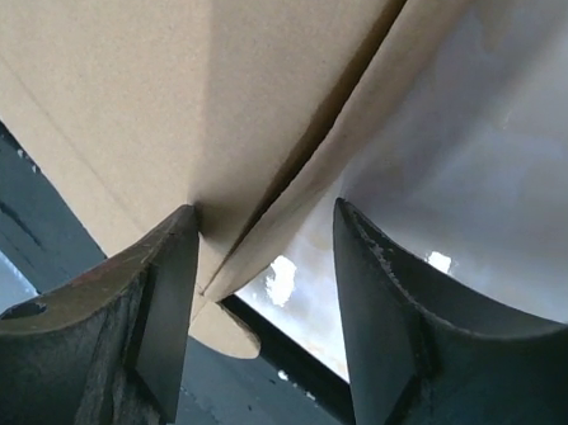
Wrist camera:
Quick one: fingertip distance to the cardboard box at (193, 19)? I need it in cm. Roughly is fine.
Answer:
6cm
